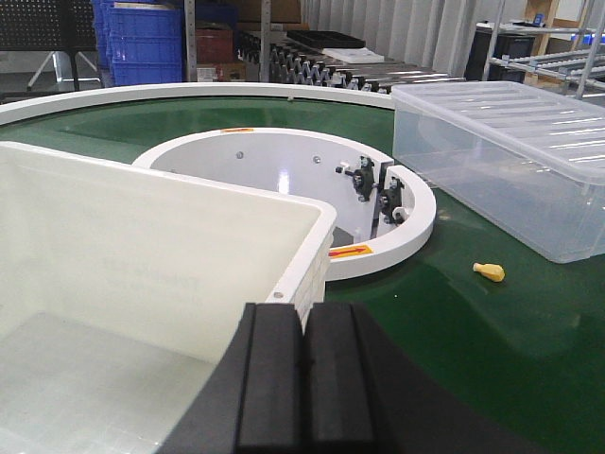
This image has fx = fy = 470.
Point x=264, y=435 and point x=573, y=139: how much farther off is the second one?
763 mm
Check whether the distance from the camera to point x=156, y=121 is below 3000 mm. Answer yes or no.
yes
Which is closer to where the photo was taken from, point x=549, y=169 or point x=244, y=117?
point x=549, y=169
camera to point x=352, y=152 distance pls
1143 mm
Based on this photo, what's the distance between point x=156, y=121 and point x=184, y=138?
290 mm
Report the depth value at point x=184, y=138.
1129 mm
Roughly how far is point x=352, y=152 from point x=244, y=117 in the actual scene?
461 mm
